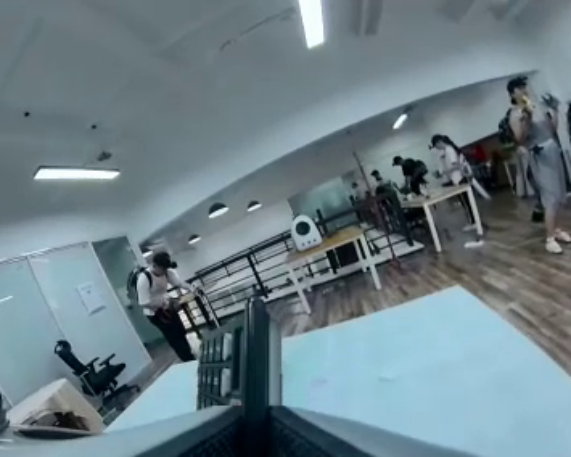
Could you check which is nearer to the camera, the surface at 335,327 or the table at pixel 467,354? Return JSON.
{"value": "table at pixel 467,354"}
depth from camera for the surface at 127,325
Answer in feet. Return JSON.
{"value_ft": 10.8}
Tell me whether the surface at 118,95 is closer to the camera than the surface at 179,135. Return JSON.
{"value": true}
